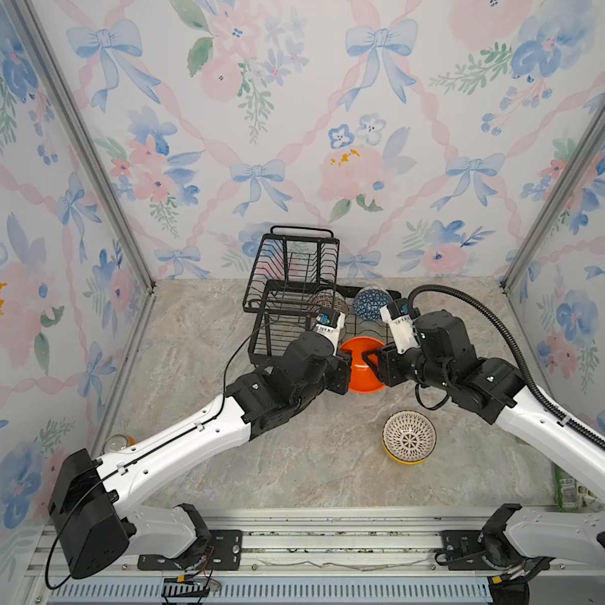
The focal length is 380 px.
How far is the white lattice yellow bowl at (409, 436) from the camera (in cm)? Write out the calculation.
Edge pixels: (409, 409), (409, 464)
Real size ≈ 11.8 cm
Apparent size = 464 − 409 = 55 px
Depth = focal length × real size / apparent size = 380 × 11.8 / 55 = 81.5 cm
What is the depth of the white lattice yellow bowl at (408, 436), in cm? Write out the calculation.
Edge pixels: (380, 436), (437, 436)
Real size ≈ 12.4 cm
Apparent size = 437 − 380 = 57 px
Depth = focal length × real size / apparent size = 380 × 12.4 / 57 = 82.7 cm
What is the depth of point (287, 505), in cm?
81.1
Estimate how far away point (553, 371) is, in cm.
105.7
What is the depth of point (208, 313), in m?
1.15
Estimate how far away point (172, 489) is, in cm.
82.7
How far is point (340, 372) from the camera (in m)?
0.64
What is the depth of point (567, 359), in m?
1.00
